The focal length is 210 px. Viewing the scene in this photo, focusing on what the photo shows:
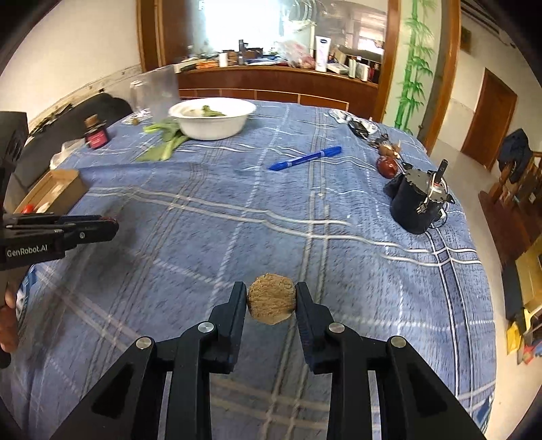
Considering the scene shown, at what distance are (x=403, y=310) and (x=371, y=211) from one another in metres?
0.119

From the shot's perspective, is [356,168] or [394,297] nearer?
[394,297]

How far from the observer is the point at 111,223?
5.99 inches

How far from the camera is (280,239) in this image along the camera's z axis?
0.627ft

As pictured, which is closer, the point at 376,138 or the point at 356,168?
the point at 356,168

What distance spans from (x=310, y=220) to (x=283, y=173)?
8.3cm

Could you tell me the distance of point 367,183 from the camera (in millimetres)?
251

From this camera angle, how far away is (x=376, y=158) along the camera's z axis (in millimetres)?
301

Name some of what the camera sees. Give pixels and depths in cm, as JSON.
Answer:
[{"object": "capped marker pen", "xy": [306, 157], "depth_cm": 28.4}, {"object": "rough round cake", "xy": [271, 298], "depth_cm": 10.9}]

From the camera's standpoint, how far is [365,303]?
14.8 centimetres

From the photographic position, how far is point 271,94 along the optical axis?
2.475 ft

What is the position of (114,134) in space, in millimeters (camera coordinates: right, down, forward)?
(-428, -277, 412)

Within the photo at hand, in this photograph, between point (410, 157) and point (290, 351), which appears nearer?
point (290, 351)

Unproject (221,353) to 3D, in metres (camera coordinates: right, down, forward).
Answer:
(-0.017, 0.044, 0.065)

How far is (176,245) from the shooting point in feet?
0.608

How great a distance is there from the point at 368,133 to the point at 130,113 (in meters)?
1.491

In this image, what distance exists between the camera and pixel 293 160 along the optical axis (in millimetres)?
276

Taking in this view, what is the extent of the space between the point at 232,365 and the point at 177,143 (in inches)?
14.25
